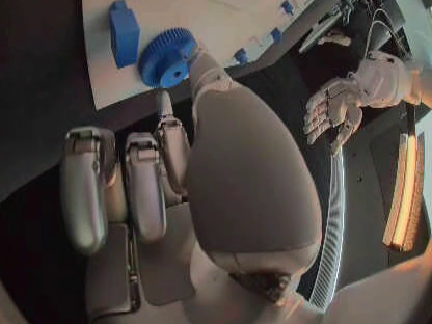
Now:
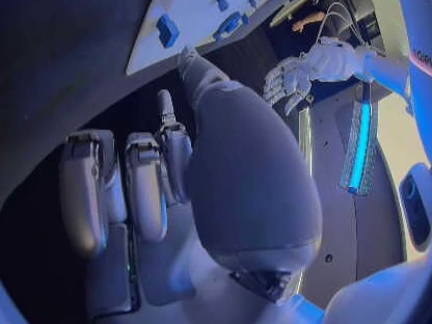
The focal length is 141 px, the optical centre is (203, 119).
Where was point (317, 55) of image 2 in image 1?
[368, 74]
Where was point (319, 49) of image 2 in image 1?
[370, 66]
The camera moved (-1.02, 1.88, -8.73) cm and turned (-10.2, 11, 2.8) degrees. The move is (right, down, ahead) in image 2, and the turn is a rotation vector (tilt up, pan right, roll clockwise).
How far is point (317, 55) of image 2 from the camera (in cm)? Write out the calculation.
Same point in image 1: (368, 74)
Lens distortion: too large to triangulate
Estimated depth ≈ 30.8 cm
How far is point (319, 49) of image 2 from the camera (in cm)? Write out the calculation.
Same point in image 1: (370, 66)
Lens distortion: too large to triangulate
Estimated depth ≈ 30.5 cm
